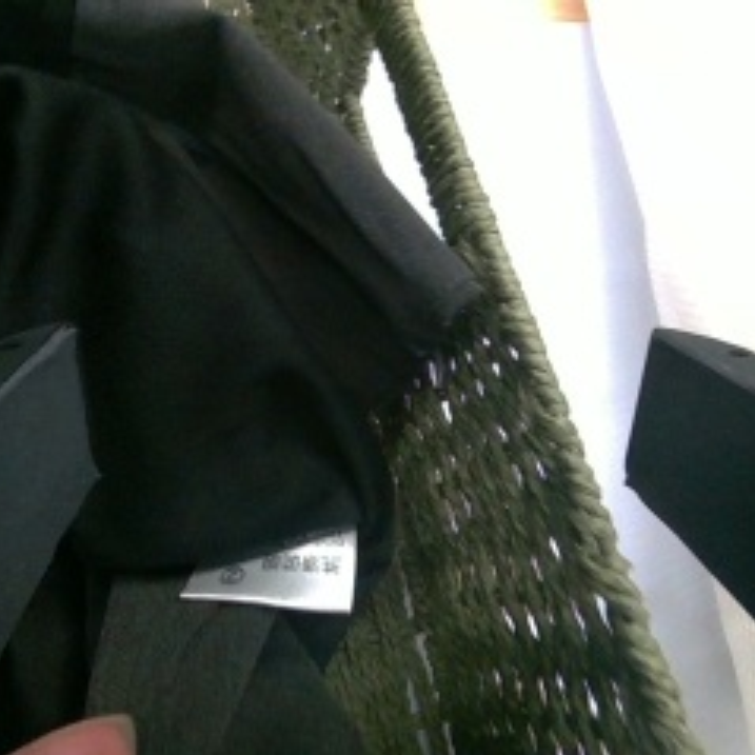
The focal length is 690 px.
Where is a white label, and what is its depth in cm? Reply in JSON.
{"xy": [298, 576], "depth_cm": 14.6}
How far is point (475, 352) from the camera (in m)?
0.172
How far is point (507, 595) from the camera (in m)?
0.174
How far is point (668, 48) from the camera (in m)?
0.361
